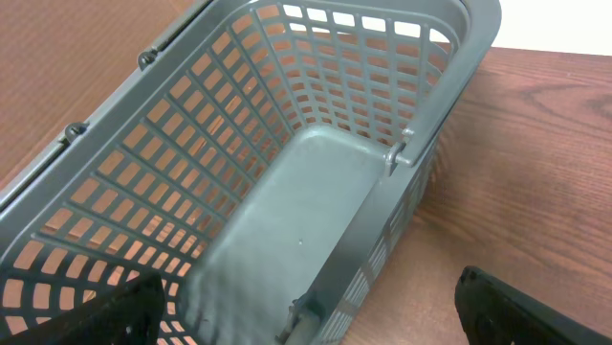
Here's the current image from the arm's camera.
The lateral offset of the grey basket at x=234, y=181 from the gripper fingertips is 11.1 cm left.
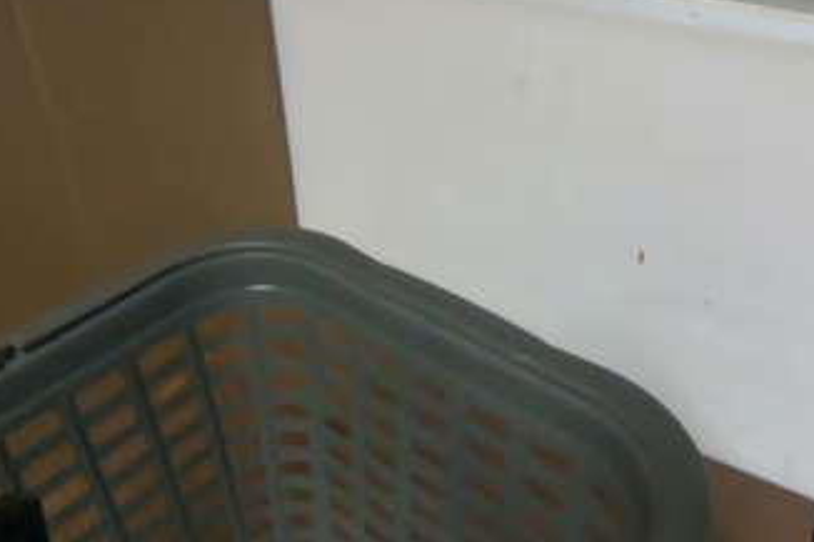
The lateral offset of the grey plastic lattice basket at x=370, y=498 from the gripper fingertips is 3.5 cm left.
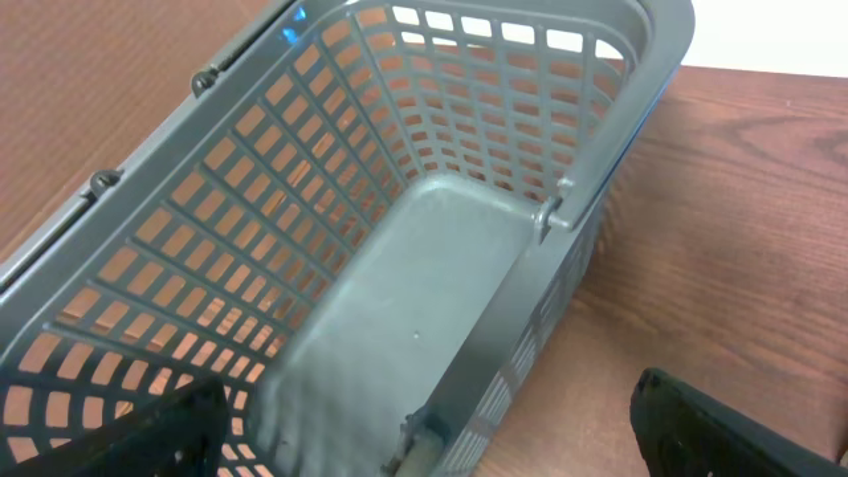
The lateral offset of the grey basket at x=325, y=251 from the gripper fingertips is 11.0 cm left.
